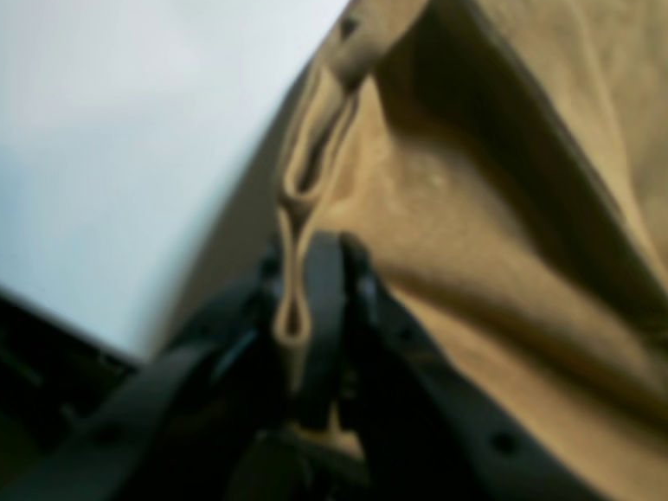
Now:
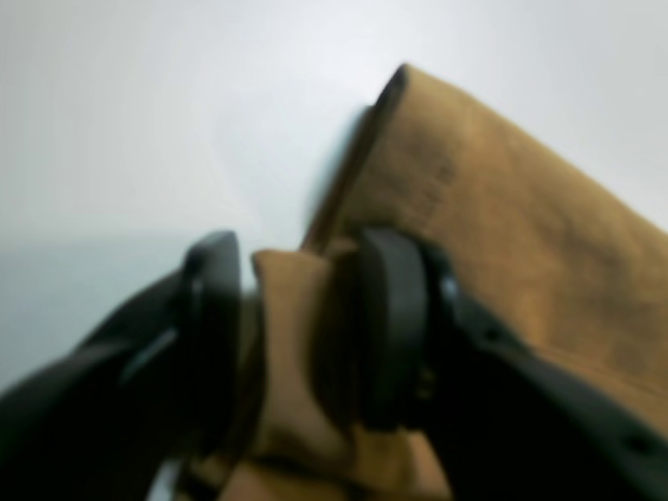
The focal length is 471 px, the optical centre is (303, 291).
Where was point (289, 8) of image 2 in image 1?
out of view
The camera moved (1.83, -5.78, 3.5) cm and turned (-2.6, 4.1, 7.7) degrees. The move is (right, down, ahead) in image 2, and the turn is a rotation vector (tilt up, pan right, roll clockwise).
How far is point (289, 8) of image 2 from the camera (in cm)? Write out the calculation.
Match in image 1: out of view, so can't triangulate
Estimated depth ~ 13.2 cm
